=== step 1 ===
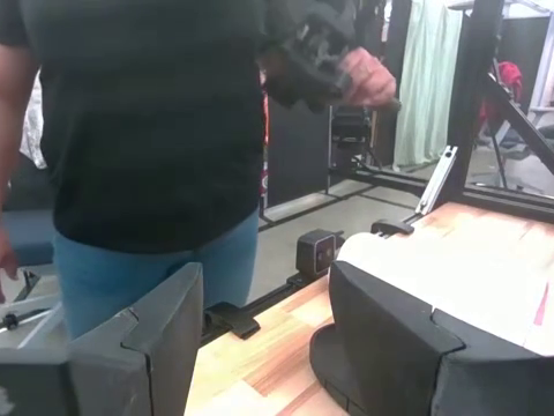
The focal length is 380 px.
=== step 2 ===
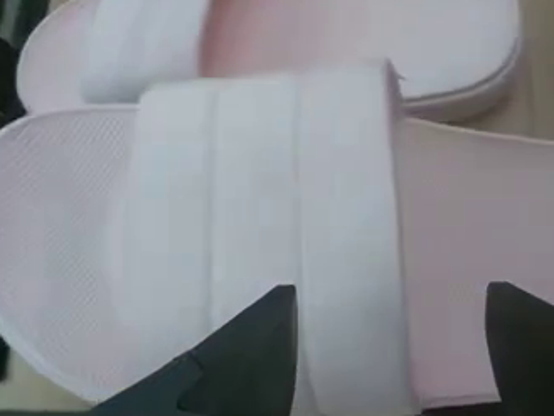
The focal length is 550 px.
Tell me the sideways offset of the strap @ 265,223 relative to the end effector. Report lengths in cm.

left by 3.1 centimeters

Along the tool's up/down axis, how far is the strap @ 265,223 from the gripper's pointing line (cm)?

up by 0.3 centimeters

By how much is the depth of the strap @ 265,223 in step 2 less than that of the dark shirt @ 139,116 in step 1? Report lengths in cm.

31.6 centimeters

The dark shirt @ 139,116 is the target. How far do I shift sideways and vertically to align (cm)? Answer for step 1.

left by 12.6 centimeters, then up by 0.2 centimeters

